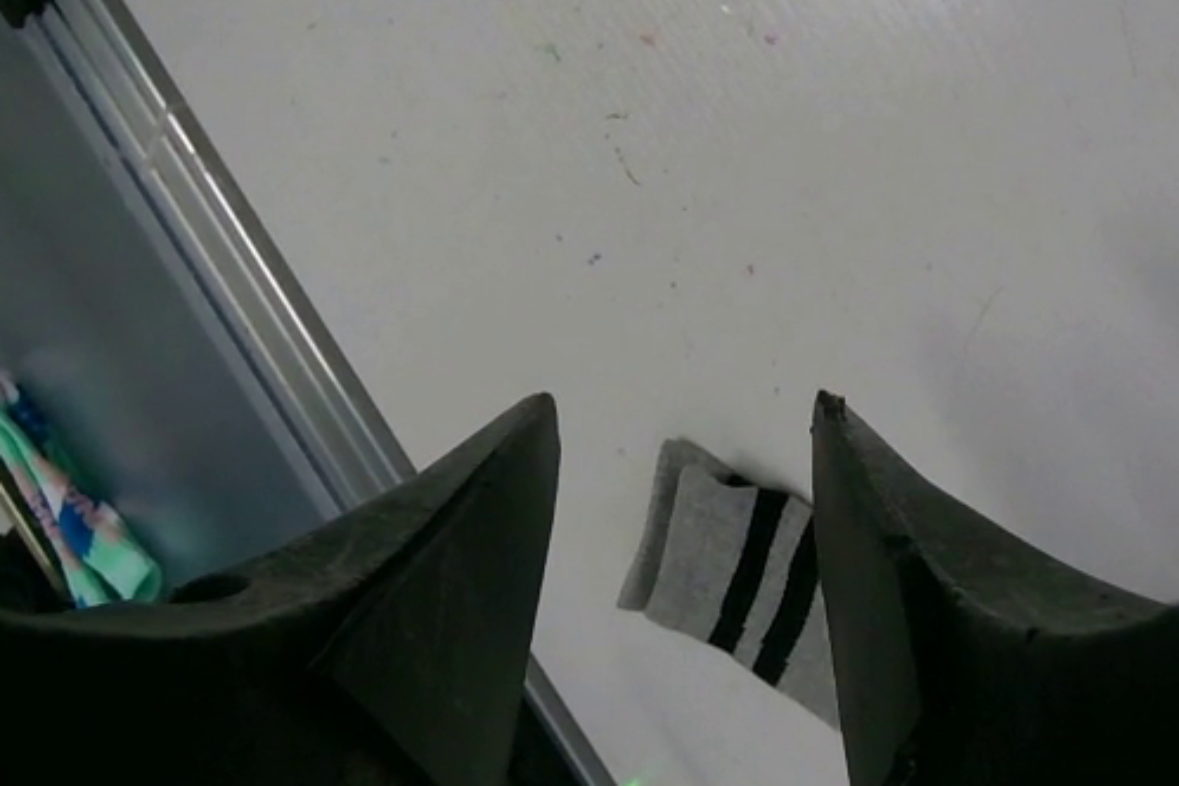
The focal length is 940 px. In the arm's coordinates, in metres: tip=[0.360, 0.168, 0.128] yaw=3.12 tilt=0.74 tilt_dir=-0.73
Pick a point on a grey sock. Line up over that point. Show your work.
Grey sock: at (725, 567)
Where the gripper would land: (955, 220)
Gap right in the picture ≈ -0.060 m
Gap up in the picture ≈ -0.128 m
Picture right, in the arm's axes = (cos(yaw), sin(yaw)) = (cos(3.12), sin(3.12)) = (-1.000, 0.022)
Picture up, in the arm's axes = (-sin(yaw), cos(yaw)) = (-0.022, -1.000)
Move = gap right * picture right + gap up * picture up = -0.060 * (-1.000, 0.022) + (-0.128) * (-0.022, -1.000) = (0.063, 0.127) m
New position = tip + move = (0.360, 0.168) + (0.063, 0.127) = (0.423, 0.295) m
Length of the move = sqrt(0.063^2 + 0.127^2) = 0.142 m
Lined up to begin with (within 0.02 m)? 0.142 >= 0.02, so no
